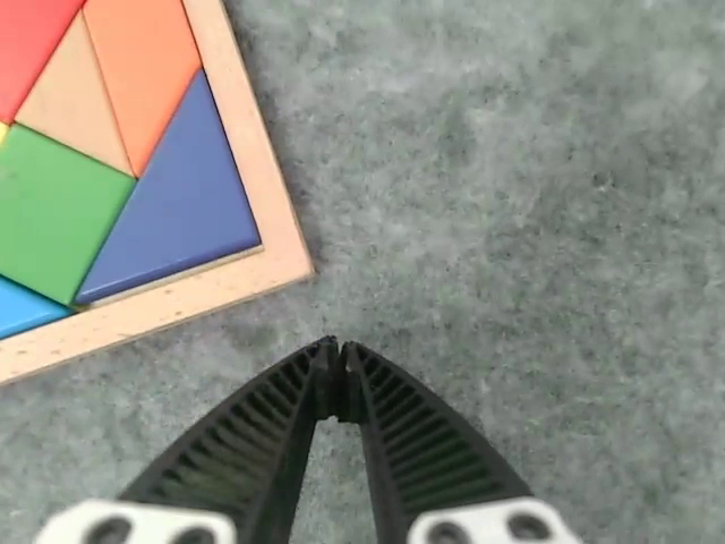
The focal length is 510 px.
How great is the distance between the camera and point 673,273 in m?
0.14

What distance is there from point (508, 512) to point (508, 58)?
0.385ft

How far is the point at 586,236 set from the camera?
0.14m

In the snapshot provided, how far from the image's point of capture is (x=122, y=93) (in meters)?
0.14

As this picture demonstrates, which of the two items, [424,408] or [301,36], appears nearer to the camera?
[424,408]

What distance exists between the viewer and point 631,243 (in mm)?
138

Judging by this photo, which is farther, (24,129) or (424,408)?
(24,129)

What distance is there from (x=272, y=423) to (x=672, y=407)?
10.5cm

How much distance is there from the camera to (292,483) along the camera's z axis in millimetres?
98

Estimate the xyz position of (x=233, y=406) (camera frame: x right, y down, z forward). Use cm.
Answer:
(-2.4, 2.7, 10.0)

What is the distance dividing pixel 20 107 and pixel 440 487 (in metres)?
0.14

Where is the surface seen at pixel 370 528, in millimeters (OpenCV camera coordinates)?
(3, 66, 131)

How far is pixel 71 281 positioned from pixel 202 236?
0.04 meters

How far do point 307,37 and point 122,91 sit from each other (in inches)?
2.04

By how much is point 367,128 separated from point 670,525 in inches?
5.11

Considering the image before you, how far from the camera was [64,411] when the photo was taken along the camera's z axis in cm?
13.4

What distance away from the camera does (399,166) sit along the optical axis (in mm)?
140

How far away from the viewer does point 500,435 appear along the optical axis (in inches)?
5.19

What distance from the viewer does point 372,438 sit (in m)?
0.10

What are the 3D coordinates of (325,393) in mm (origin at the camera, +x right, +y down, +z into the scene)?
(-7, 28, 115)
